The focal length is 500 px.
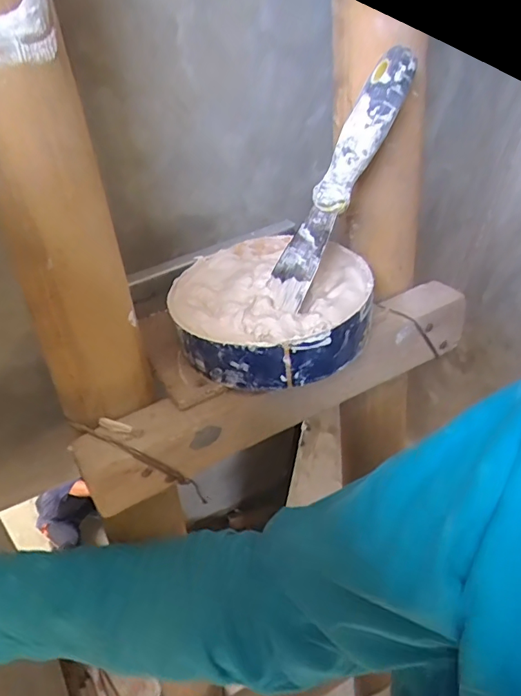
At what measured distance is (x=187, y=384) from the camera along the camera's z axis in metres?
0.341

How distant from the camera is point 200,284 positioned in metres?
0.391

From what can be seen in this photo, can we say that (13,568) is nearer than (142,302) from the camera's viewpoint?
Yes

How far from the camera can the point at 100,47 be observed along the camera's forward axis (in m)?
0.329

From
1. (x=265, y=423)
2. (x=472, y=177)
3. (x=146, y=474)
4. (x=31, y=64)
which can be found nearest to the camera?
(x=31, y=64)

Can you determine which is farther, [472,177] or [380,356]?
[472,177]

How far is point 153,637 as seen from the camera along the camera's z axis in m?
0.339

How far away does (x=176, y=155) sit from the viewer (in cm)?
39.5

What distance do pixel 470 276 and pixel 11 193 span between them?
0.674 meters

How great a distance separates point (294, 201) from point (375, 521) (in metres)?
0.335

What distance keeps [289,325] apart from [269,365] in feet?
0.137

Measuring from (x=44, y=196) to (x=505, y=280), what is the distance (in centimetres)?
69.5

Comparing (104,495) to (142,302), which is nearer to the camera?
(104,495)

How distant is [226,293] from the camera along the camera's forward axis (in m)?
0.379

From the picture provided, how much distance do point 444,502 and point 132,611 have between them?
9.13 inches

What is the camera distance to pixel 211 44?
1.143 ft

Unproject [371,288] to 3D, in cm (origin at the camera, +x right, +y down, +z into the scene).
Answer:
(7.5, -4.0, 33.9)

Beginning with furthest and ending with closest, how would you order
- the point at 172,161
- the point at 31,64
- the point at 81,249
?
the point at 172,161 > the point at 81,249 > the point at 31,64

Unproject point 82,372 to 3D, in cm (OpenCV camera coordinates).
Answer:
(-11.0, 1.5, 30.8)

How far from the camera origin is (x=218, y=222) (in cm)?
45.9

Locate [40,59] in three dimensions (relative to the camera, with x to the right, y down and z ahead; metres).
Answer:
(-0.101, -0.133, 0.230)

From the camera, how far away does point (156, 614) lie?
1.115 feet

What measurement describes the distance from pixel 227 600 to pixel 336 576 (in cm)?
10.0
